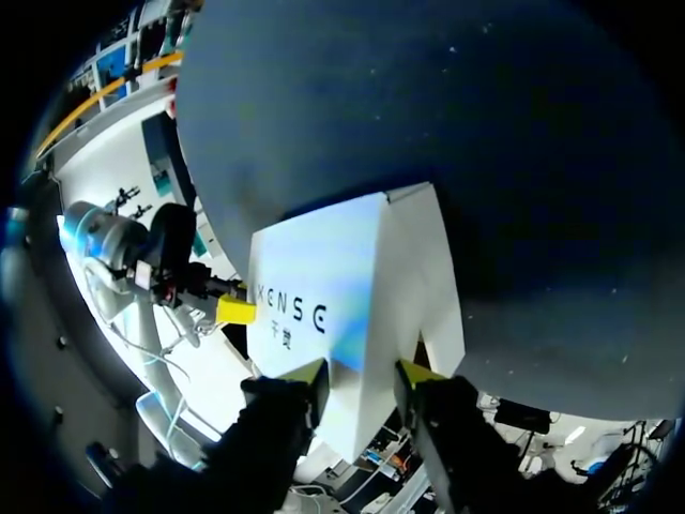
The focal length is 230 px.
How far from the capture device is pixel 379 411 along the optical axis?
10.3 centimetres

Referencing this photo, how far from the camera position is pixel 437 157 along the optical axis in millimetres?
101

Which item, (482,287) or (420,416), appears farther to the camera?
(482,287)

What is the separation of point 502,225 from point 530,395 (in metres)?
0.163

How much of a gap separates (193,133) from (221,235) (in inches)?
12.11

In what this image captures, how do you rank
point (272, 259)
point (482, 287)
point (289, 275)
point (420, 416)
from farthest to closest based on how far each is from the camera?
point (272, 259), point (289, 275), point (482, 287), point (420, 416)

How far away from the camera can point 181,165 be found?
32.81 inches

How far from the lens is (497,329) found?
0.132 metres

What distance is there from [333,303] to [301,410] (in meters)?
0.054

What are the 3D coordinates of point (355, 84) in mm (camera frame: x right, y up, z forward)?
(-1, 114, 99)

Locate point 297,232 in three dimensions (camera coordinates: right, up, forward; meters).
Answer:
(-0.039, 0.027, 0.140)

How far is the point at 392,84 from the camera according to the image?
0.288 ft

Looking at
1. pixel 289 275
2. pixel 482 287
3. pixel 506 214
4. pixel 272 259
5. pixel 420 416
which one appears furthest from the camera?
pixel 272 259

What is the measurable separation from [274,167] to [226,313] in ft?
0.497

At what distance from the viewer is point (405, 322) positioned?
106 mm

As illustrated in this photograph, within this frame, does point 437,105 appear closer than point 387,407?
Yes

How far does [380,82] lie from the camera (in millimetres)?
91

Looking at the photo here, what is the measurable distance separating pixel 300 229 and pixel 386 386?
0.105 meters

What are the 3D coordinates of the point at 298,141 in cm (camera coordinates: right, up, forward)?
(-5.0, 11.0, 15.9)

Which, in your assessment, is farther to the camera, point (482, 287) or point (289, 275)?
point (289, 275)

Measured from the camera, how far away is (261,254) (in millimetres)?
198

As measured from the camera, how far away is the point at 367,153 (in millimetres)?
127
